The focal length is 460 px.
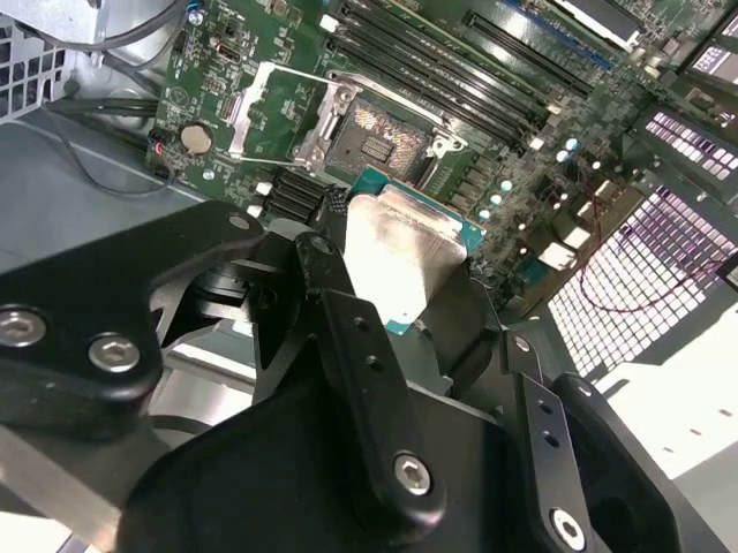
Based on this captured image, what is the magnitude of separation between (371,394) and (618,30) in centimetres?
22.4

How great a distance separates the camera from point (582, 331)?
299 mm

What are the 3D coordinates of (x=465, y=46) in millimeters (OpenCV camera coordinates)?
(56, -131, 261)

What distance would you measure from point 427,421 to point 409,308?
0.070 meters

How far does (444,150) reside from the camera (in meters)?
0.310

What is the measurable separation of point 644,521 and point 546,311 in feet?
0.882

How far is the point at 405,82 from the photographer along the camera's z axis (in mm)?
289

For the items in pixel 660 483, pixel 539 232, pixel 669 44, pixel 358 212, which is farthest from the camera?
pixel 539 232

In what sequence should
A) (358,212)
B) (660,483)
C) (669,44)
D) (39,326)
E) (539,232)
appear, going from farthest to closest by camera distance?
(539,232) > (669,44) > (358,212) > (660,483) > (39,326)

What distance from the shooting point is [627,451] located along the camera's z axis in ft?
0.311

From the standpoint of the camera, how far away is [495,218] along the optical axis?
0.345m

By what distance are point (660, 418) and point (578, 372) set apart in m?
0.247

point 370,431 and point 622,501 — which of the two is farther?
point 622,501

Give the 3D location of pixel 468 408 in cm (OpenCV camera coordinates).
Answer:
(2.0, 2.7, 9.1)

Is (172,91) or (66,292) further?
(172,91)

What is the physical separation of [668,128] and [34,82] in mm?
382

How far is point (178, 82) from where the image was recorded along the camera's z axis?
0.294 metres

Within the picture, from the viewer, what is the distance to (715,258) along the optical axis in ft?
0.763

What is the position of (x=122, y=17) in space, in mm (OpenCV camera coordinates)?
(-154, -162, 285)

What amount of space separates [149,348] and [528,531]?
0.197 ft

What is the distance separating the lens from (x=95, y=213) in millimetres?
274

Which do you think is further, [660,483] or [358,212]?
[358,212]

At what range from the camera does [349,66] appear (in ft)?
0.936
